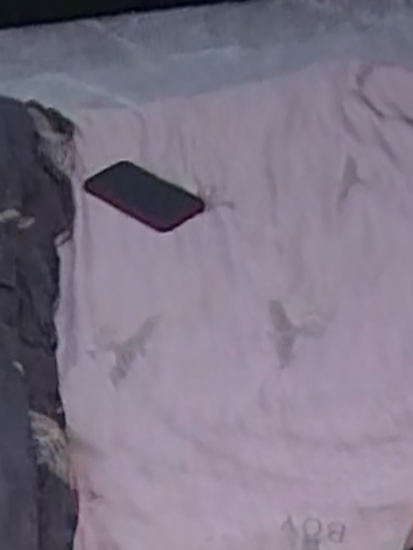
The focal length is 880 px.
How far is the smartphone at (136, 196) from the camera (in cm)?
114.0
